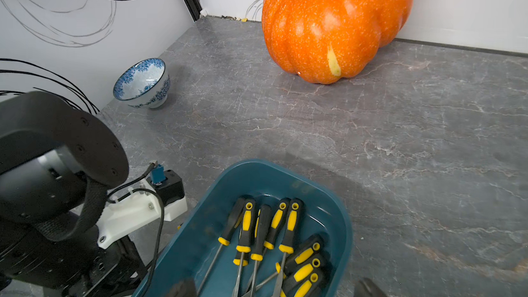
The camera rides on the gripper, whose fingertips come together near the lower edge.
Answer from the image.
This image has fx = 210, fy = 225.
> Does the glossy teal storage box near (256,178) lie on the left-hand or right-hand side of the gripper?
Left.
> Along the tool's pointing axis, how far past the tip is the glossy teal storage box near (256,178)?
18.5cm.
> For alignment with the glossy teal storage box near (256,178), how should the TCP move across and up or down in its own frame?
2.6cm to the left and 5.1cm down.
